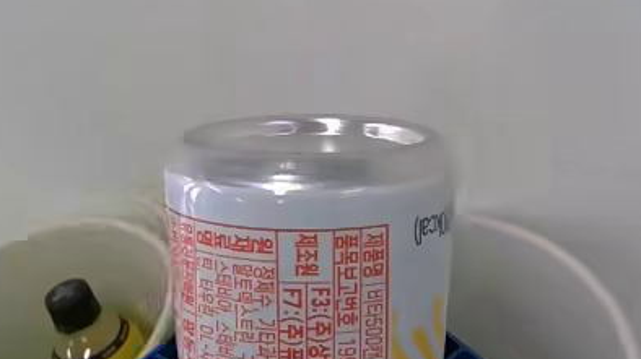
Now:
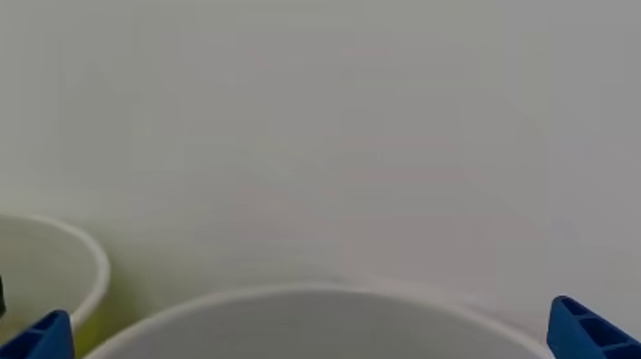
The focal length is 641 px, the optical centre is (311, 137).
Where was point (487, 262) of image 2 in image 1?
[470, 165]
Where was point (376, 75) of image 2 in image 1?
[338, 41]
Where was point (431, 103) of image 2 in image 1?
[392, 54]
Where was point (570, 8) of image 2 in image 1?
out of view
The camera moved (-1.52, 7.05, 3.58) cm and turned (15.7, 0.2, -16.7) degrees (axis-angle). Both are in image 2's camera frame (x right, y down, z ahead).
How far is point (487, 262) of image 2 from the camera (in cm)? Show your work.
Same point in image 1: (470, 165)
Lens distortion: small
Corrected for the turn = (470, 165) rotated by (-15.7, -0.2, 16.7) degrees = (435, 393)
Parallax in y = 393 - 262 = 131 px
Pixels from centre = 393 - 137 = 256 px
Depth = (focal length × move down - pixels from centre × move ahead) / parallax = (641 × 7.05 - 256 × 3.58) / 131 = (4519.05 - 916.48) / 131 = 3602.57 / 131 = 27.5 cm
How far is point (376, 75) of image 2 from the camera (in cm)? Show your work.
Same point in image 1: (338, 41)
Lens distortion: small
Corrected for the turn = (338, 41) rotated by (-15.7, -0.2, 16.7) degrees = (337, 227)
Parallax in y = 227 - 75 = 152 px
Pixels from centre = 227 - 137 = 90 px
Depth = (focal length × move down - pixels from centre × move ahead) / parallax = (641 × 7.05 - 90 × 3.58) / 152 = (4519.05 - 322.2) / 152 = 4196.85 / 152 = 27.6 cm
